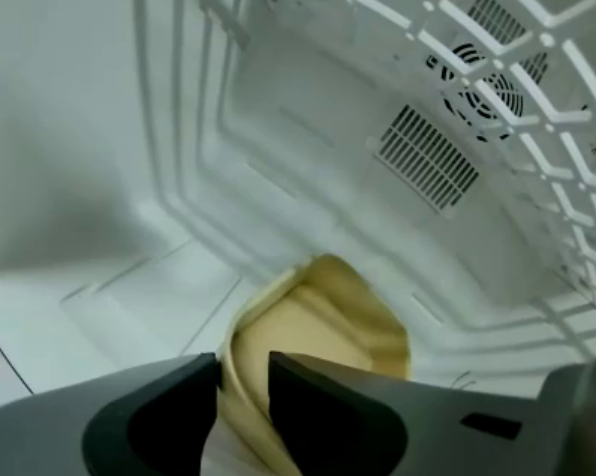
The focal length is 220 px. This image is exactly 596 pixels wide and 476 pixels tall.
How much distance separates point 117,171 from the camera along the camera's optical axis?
4.85 inches

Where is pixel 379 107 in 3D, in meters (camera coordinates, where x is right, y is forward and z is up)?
(0.075, 0.185, 0.113)

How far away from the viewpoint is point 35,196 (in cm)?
7.0

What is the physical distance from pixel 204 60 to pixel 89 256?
0.166 m

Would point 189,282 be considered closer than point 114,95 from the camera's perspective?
No

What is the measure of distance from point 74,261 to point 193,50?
16.6 cm

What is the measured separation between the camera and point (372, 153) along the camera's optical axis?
0.665ft

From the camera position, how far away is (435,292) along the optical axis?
0.792ft

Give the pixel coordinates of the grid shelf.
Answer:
[478,18]

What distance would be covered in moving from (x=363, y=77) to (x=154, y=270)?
24.0 centimetres

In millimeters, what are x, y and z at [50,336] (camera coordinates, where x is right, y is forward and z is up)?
(-135, 73, -58)

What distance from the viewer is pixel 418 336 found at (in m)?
0.262

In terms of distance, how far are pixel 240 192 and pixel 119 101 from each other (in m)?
0.151

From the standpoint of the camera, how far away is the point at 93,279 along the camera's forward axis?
11.2cm

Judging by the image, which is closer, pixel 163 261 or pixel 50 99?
pixel 50 99

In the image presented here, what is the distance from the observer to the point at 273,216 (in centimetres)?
23.9

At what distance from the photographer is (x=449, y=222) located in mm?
214

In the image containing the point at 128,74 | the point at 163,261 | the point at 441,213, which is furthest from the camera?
the point at 441,213

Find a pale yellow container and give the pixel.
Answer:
(334, 319)
